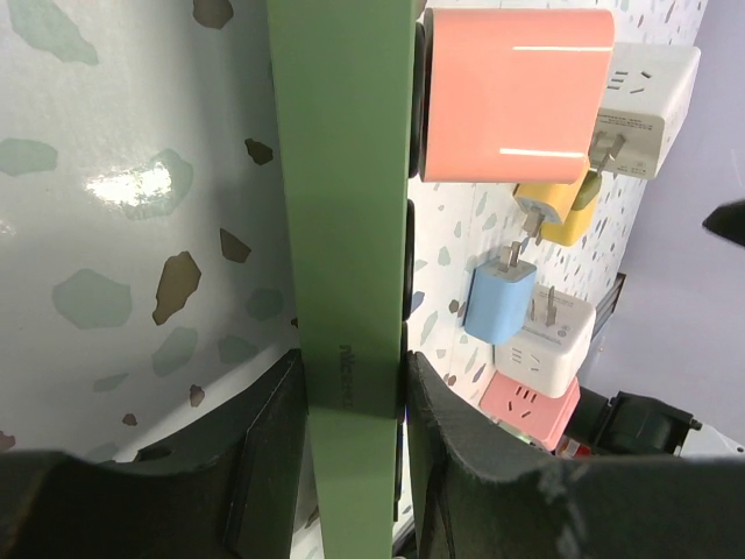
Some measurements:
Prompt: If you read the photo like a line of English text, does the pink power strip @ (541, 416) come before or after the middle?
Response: after

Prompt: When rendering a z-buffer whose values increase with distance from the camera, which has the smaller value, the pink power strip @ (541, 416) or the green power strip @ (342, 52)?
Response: the green power strip

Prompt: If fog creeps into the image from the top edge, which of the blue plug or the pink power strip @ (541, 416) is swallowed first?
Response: the blue plug

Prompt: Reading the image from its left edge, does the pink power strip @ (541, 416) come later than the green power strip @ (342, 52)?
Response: yes

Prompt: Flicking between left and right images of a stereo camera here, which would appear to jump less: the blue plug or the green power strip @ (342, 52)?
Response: the blue plug

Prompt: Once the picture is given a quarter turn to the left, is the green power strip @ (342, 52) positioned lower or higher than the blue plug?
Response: lower

